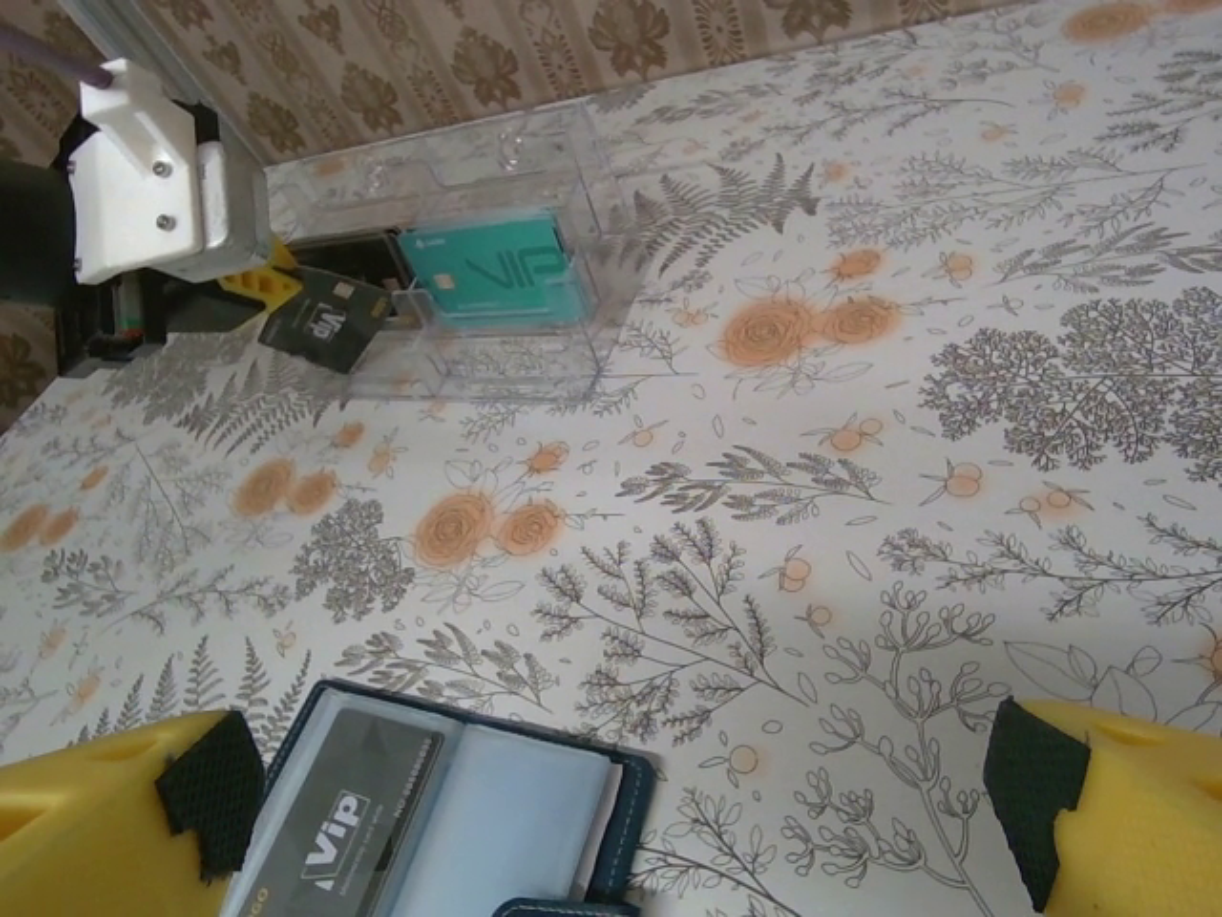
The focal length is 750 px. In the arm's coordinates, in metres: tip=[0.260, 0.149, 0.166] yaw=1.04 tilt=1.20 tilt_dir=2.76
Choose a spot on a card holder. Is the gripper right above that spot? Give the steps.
Card holder: pixel (478, 803)
Spot straight below the gripper: below the image
Error right in the image ~ -0.108 m
Error up in the image ~ 0.047 m
Image right, in the arm's axes = (cos(yaw), sin(yaw)) = (cos(1.04), sin(1.04)) = (0.506, 0.862)
Image up, in the arm's axes = (-sin(yaw), cos(yaw)) = (-0.862, 0.506)
Move = error right * image right + error up * image up = -0.108 * (0.506, 0.862) + 0.047 * (-0.862, 0.506) = (-0.095, -0.069) m
New position = tip + move = (0.260, 0.149) + (-0.095, -0.069) = (0.165, 0.080) m
Distance to move = sqrt((-0.095)**2 + (-0.069)**2) = 0.117 m
Lined up (within 0.02 m)? 0.117 >= 0.02, so no
